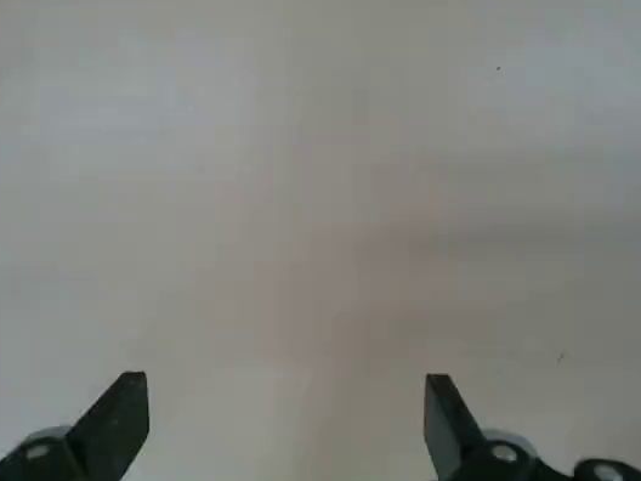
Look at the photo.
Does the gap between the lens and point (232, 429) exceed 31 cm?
Yep.
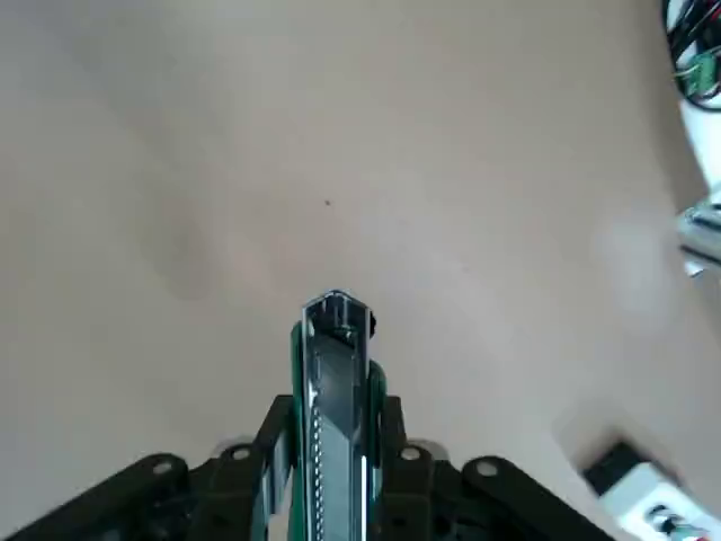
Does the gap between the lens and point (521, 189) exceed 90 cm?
Nope.
